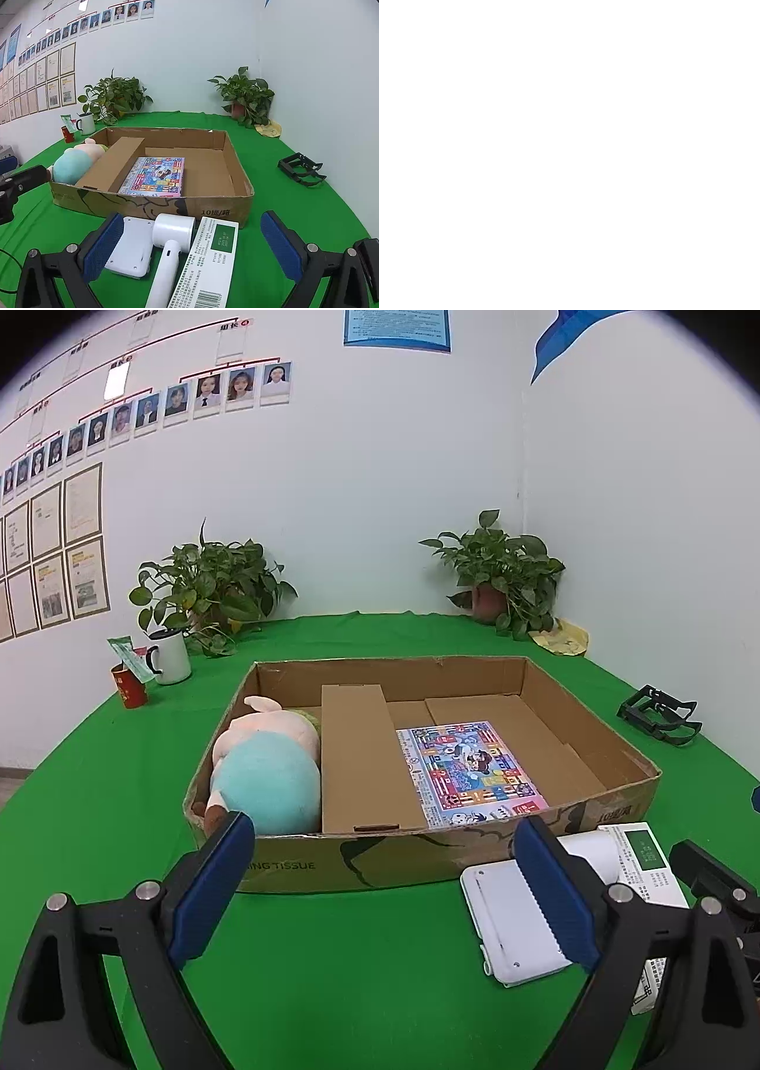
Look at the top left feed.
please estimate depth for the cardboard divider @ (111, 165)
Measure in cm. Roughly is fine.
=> 33cm, roughly.
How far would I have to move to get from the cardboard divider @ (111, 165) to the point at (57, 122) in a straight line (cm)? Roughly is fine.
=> I'd say 169cm.
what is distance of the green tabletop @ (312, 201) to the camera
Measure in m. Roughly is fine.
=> 0.33m from the camera.
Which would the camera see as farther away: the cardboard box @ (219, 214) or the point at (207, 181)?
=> That would be the point at (207, 181).
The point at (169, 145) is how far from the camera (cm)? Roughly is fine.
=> 58cm or so.
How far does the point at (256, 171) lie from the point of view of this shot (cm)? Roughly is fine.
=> 48cm.
